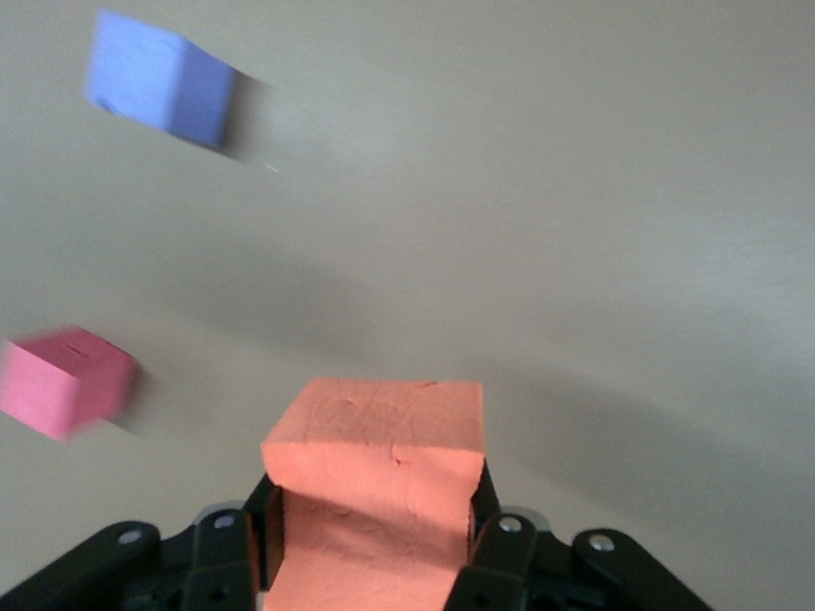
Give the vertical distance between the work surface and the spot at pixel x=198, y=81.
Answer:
It's 35 millimetres up.
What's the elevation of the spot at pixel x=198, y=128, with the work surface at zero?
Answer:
Its height is 23 millimetres.
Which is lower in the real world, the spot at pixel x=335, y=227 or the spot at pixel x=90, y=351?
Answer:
It's the spot at pixel x=335, y=227.
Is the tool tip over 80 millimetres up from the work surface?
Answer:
Yes.
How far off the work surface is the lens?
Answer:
The camera is at 352 millimetres.
